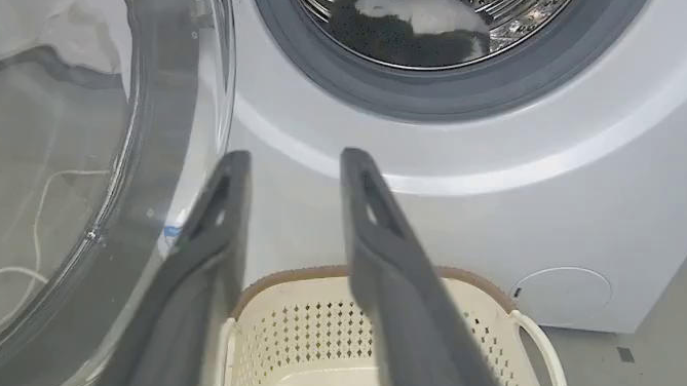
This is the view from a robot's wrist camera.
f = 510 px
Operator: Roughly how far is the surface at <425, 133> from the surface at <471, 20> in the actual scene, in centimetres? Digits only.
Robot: 19.4
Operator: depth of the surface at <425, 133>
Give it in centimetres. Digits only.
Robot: 51.3
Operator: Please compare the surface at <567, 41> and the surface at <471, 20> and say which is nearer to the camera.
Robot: surface at <567, 41>
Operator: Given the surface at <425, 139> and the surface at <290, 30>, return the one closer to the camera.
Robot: surface at <290, 30>
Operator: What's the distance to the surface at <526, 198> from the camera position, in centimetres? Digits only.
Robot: 53.4
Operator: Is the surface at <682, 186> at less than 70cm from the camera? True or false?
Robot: true
